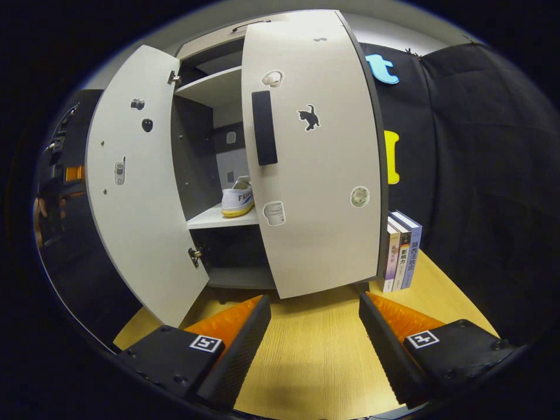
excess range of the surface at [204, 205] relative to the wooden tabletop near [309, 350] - 10 inches
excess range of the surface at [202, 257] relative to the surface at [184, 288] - 4 inches
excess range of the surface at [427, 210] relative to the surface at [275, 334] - 17 inches
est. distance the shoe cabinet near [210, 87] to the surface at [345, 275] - 28 inches
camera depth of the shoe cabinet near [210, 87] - 17 inches
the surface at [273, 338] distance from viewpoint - 15 inches
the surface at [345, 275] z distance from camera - 15 inches
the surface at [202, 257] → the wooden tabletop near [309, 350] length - 16 inches
